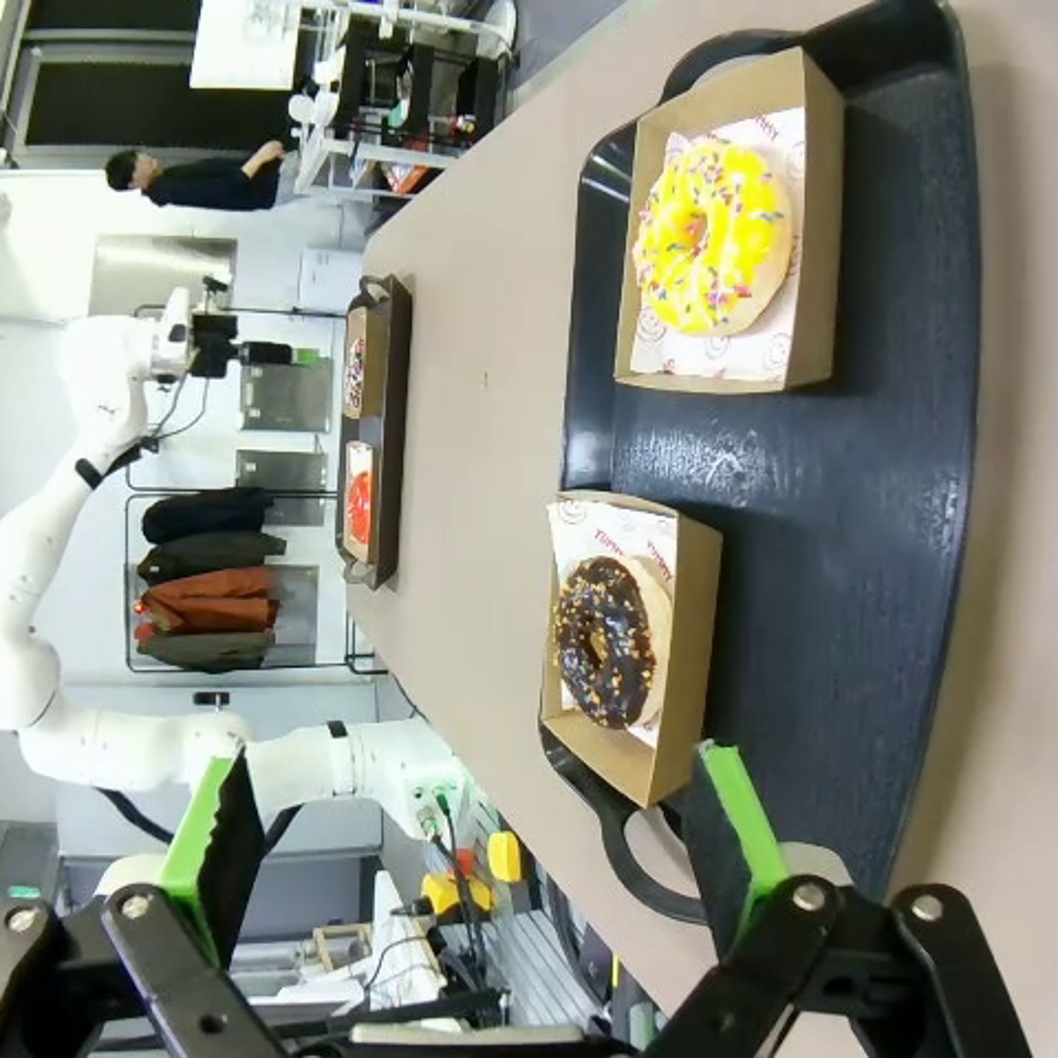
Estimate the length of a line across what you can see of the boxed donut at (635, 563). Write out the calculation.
Actual size ~ 15.1 cm
Edges: (623, 791), (636, 498)
Apparent size = sqrt((636 - 623)**2 + (791 - 498)**2) = 293 px
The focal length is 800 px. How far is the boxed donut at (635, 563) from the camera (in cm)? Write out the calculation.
Distance = focal length * actual size / apparent size = 800 * 15.1 / 293 = 41.2 cm
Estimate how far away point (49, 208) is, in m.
3.751
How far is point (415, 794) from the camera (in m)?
1.113
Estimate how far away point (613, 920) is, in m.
0.463
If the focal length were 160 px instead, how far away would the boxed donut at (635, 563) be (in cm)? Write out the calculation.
Distance = focal length * actual size / apparent size = 160 * 15.1 / 293 = 8.2 cm
